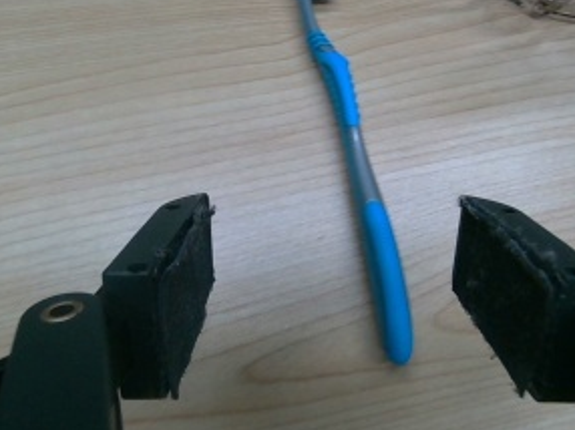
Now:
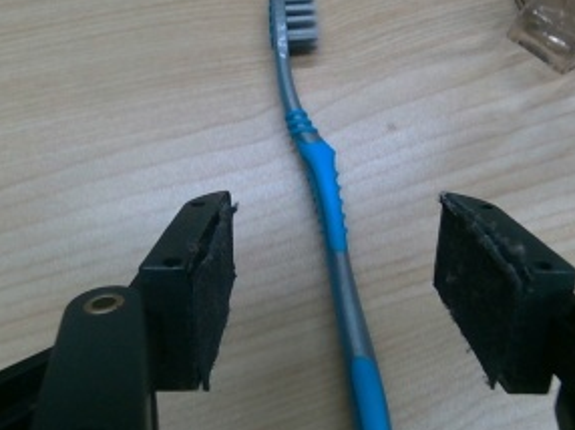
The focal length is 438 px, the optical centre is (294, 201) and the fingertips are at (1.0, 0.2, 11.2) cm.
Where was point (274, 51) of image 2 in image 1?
out of view
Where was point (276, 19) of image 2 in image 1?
out of view
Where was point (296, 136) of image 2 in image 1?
[316, 50]
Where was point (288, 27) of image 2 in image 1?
out of view
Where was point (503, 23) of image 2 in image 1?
out of view
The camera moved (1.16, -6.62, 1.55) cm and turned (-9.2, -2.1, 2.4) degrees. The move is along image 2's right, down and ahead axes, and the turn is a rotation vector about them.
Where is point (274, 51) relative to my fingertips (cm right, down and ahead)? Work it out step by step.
Same point in image 1: out of view, so can't triangulate
Depth ~ 16.0 cm
Right of the camera = (x - centre x) * depth / focal length = (274 - 294) * 16.0 / 438 = -0.7 cm
Down from the camera = (y - centre y) * depth / focal length = (51 - 201) * 16.0 / 438 = -5.5 cm
Offset = (right, down, depth) - fingertips = (-0.7, -5.5, 16.0) - (1.0, 0.2, 11.2) = (-1.7, -5.7, 4.8) cm
Would closing now pinch that exact spot? no
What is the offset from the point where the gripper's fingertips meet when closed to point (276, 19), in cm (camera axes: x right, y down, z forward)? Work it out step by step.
Same point in image 1: out of view, so can't triangulate
Depth ~ 15.8 cm
Right of the camera = (x - centre x) * depth / focal length = (276 - 294) * 15.8 / 438 = -0.6 cm
Down from the camera = (y - centre y) * depth / focal length = (19 - 201) * 15.8 / 438 = -6.6 cm
Offset = (right, down, depth) - fingertips = (-0.6, -6.6, 15.8) - (1.0, 0.2, 11.2) = (-1.6, -6.8, 4.6) cm
Would closing now pinch that exact spot? no
